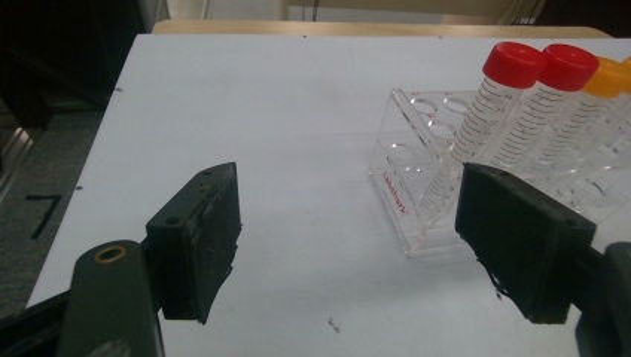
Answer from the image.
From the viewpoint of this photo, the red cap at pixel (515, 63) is 13 cm away.
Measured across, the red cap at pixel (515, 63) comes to 2 cm.
